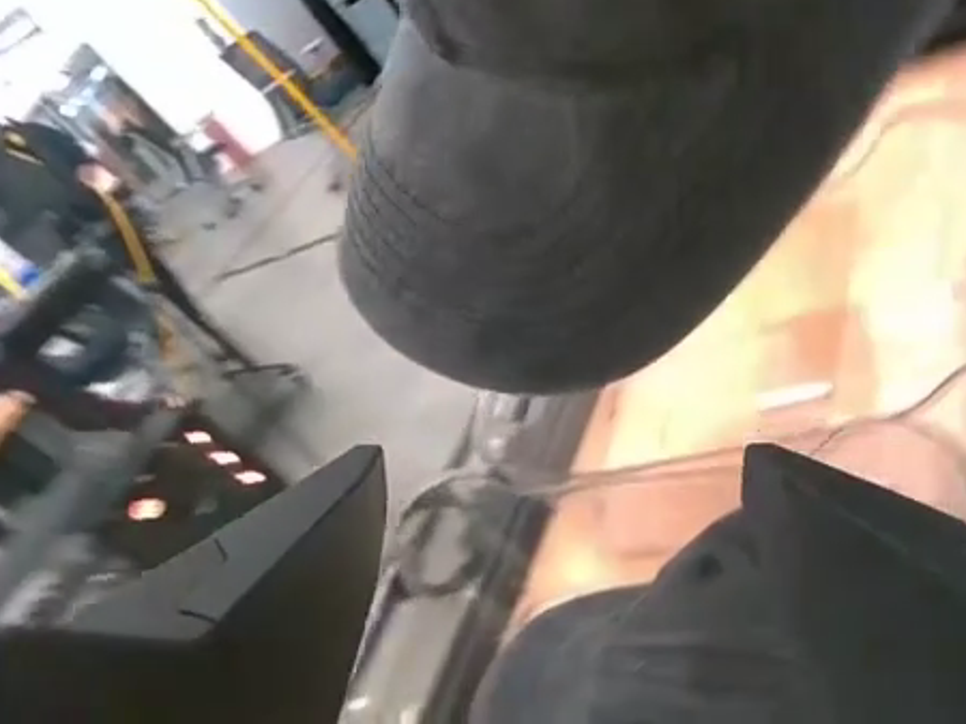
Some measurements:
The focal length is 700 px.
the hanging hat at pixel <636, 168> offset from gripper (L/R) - 1.9 centimetres to the right
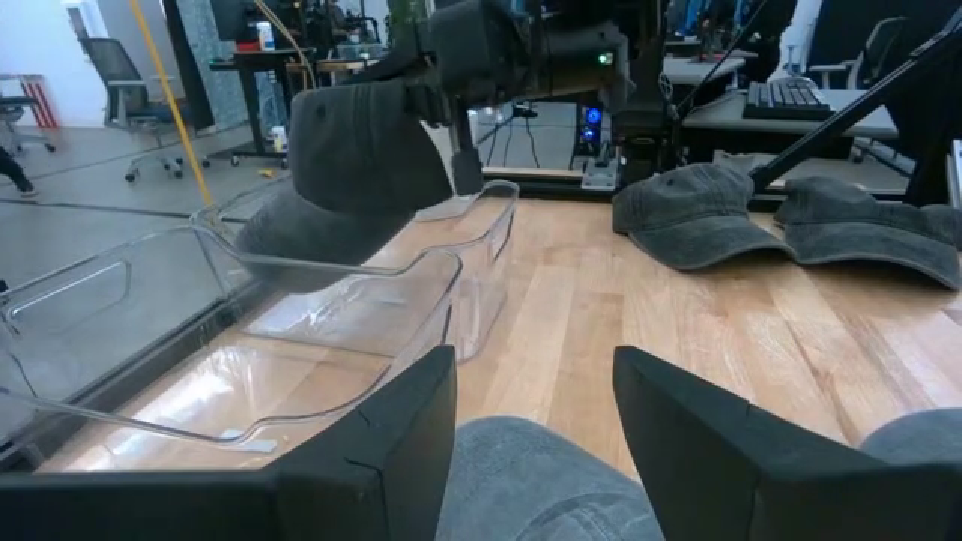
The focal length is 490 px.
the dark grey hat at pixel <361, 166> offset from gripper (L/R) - 10.2 centimetres to the left
